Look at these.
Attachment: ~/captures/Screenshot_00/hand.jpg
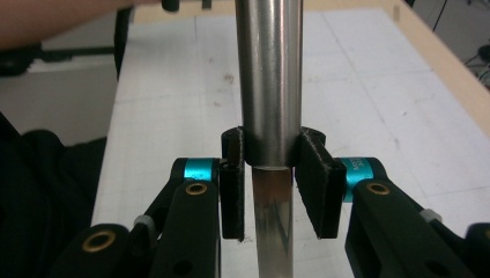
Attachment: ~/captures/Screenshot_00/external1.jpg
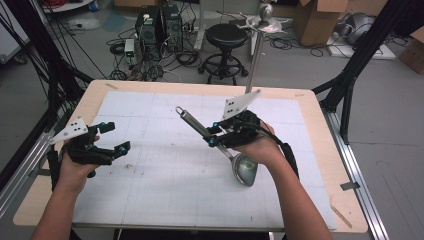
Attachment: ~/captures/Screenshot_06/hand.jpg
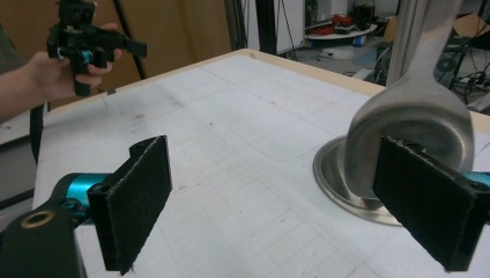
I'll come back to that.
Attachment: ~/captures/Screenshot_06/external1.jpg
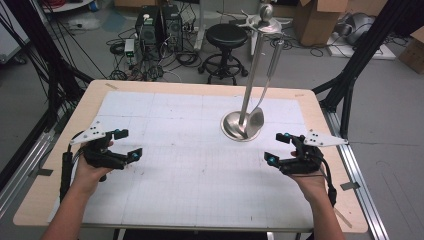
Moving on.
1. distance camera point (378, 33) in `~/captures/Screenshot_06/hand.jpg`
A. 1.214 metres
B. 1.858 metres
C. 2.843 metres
C
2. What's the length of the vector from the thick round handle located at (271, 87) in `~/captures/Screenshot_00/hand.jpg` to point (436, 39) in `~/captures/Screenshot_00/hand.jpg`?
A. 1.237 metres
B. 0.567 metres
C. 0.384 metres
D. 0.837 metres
B
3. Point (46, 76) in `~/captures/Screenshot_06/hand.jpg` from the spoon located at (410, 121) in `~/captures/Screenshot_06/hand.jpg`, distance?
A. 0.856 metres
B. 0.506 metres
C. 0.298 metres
B
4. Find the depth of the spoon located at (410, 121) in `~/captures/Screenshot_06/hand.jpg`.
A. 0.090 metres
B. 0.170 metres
B
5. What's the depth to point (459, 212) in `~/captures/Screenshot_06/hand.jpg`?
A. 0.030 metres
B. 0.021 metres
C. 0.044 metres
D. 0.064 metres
D
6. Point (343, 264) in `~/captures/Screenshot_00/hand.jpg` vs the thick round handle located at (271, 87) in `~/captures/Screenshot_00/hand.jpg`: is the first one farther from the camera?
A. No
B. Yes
B
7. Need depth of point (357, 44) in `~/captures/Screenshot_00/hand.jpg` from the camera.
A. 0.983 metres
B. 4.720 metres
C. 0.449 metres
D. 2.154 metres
C
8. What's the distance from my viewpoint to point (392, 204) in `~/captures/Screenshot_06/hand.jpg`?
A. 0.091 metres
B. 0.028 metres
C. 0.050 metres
A
